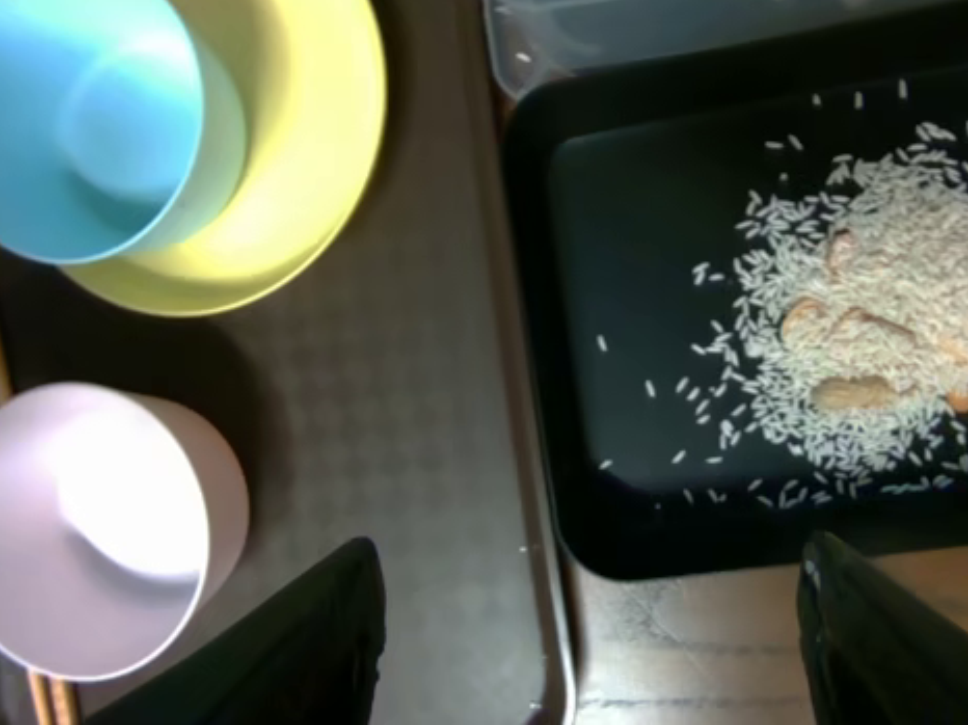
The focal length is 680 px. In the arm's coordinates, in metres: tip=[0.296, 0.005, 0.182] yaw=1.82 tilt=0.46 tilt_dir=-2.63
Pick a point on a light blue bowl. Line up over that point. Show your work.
Light blue bowl: at (88, 109)
Going straight down, the gripper lands at: (637, 440)
Gap right in the picture ≈ -0.250 m
Gap up in the picture ≈ 0.148 m
Picture right, in the arm's axes = (cos(yaw), sin(yaw)) = (cos(1.82), sin(1.82)) = (-0.247, 0.969)
Picture up, in the arm's axes = (-sin(yaw), cos(yaw)) = (-0.969, -0.247)
Move = gap right × picture right + gap up × picture up = -0.250 × (-0.247, 0.969) + 0.148 × (-0.969, -0.247) = (-0.082, -0.279) m
Goal = tip + move = (0.296, 0.005) + (-0.082, -0.279) = (0.214, -0.274) m
Distance to move = √((-0.082)² + (-0.279)²) = 0.291 m
Lined up already (within 0.02 m)? 0.291 ≥ 0.02, so no
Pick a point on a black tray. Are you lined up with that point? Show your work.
Black tray: at (636, 156)
Going straight down, the gripper lands at: (637, 440)
Gap right in the picture ≈ -0.001 m
Gap up in the picture ≈ 0.119 m
Picture right, in the arm's axes = (cos(yaw), sin(yaw)) = (cos(1.82), sin(1.82)) = (-0.247, 0.969)
Picture up, in the arm's axes = (-sin(yaw), cos(yaw)) = (-0.969, -0.247)
Move = gap right × picture right + gap up × picture up = -0.001 × (-0.247, 0.969) + 0.119 × (-0.969, -0.247) = (-0.115, -0.030) m
Goal = tip + move = (0.296, 0.005) + (-0.115, -0.030) = (0.181, -0.025) m
Distance to move = √((-0.115)² + (-0.030)²) = 0.119 m
Lined up (within 0.02 m)? 0.119 ≥ 0.02, so no
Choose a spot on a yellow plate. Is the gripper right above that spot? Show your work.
Yellow plate: at (289, 30)
Going straight down, the gripper lands at: (637, 440)
Gap right in the picture ≈ -0.153 m
Gap up in the picture ≈ 0.179 m
Picture right, in the arm's axes = (cos(yaw), sin(yaw)) = (cos(1.82), sin(1.82)) = (-0.247, 0.969)
Picture up, in the arm's axes = (-sin(yaw), cos(yaw)) = (-0.969, -0.247)
Move = gap right × picture right + gap up × picture up = -0.153 × (-0.247, 0.969) + 0.179 × (-0.969, -0.247) = (-0.136, -0.192) m
Goal = tip + move = (0.296, 0.005) + (-0.136, -0.192) = (0.160, -0.187) m
Distance to move = √((-0.136)² + (-0.192)²) = 0.235 m
Lined up (within 0.02 m)? 0.235 ≥ 0.02, so no
